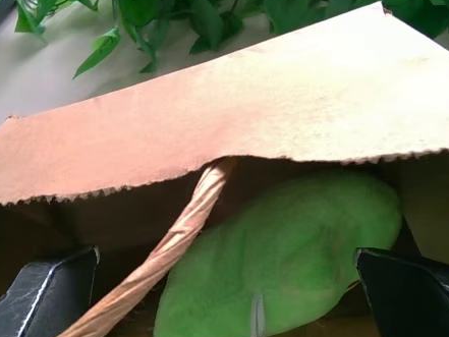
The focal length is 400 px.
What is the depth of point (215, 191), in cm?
7.7
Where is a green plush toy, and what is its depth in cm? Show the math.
Location: (283, 258)
Edges: (232, 217), (318, 318)
Apparent span = √((318 − 232)² + (318 − 217)²) = 133 px
Real span ≈ 4.5 cm
Depth = focal length × real span / apparent span = 400 × 4.5 / 133 = 13.5 cm
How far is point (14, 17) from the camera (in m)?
0.547
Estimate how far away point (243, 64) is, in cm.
14.3
